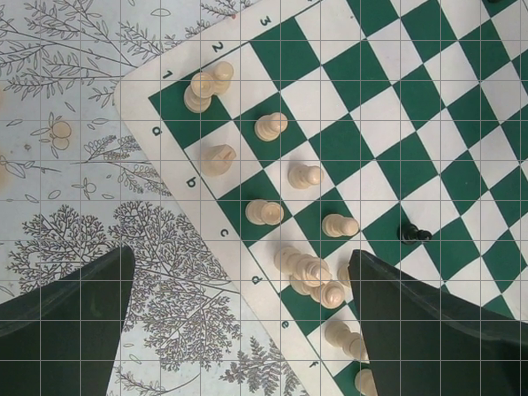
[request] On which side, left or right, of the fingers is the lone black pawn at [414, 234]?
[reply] Right.
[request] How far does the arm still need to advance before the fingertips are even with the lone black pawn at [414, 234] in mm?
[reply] ~79 millimetres.
